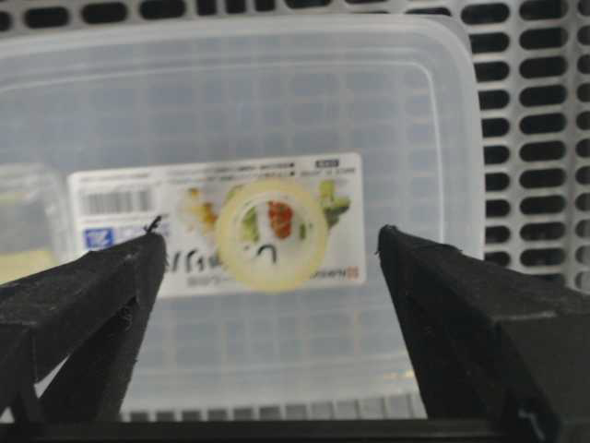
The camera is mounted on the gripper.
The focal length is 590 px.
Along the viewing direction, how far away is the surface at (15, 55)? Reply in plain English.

From the look of it, the surface at (15, 55) is 21.9 centimeters from the camera.

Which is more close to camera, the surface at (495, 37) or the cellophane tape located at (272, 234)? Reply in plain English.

Looking at the surface at (495, 37) and the cellophane tape located at (272, 234), the camera sits closer to the cellophane tape located at (272, 234).

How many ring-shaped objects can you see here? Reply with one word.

One

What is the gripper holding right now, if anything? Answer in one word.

Nothing

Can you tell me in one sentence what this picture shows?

A pale yellowish ring, which looks like a roll of tape, sits on a clear plastic container with a printed food label, between two black gripper fingers, with a gray perforated surface around it.

